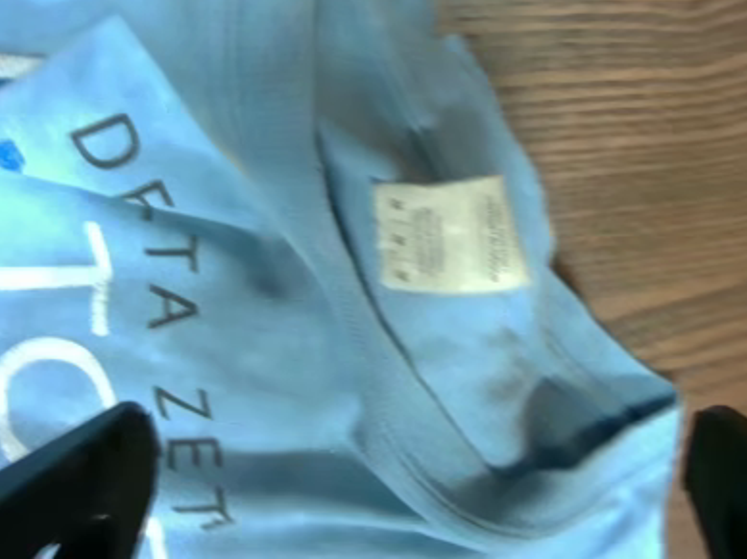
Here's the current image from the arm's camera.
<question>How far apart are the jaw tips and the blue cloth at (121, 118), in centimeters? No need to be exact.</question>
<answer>Roughly 11 centimetres.</answer>
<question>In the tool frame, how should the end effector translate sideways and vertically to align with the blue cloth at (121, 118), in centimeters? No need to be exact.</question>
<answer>Left 7 centimetres, up 3 centimetres.</answer>
